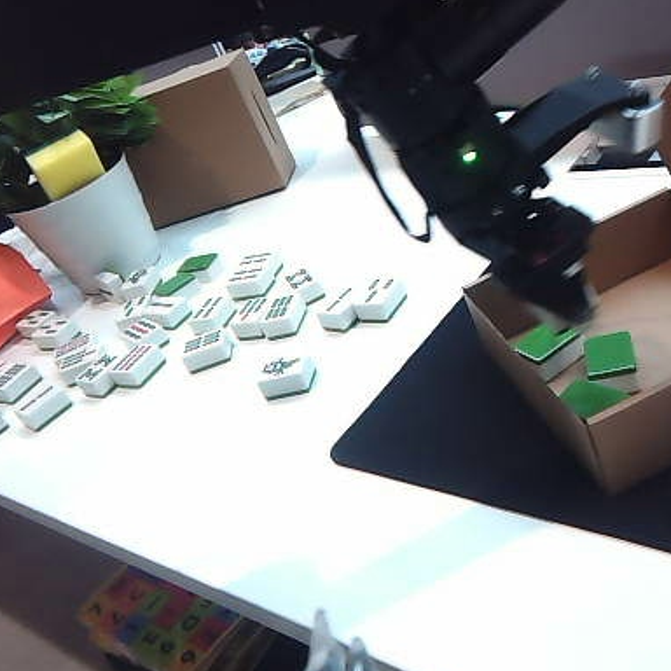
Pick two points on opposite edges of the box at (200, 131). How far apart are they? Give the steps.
Actual size ≈ 18.1 cm
Opposite edges: (178, 72), (227, 203)
Size in pixels = √((227 − 178)² + (203 − 72)²) = 140 px
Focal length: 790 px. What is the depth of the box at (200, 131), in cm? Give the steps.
Depth = focal length × actual size / size in pixels = 790 × 18.1 / 140 = 102.1 cm
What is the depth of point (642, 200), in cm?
62.3
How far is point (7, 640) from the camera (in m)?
1.65
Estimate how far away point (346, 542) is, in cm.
52.6
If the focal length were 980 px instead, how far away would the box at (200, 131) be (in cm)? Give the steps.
Depth = focal length × actual size / size in pixels = 980 × 18.1 / 140 = 126.7 cm
